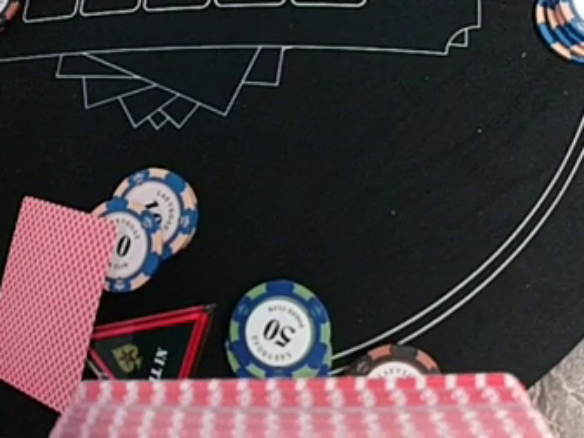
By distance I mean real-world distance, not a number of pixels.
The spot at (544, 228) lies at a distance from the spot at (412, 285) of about 5.9cm.
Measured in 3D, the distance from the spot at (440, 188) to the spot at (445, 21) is 7.4cm.
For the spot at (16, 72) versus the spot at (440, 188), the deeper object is the spot at (16, 72).
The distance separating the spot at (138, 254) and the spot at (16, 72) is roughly 12.3cm.
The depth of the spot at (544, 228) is 22.5cm.
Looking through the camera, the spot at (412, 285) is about 23.1cm away.
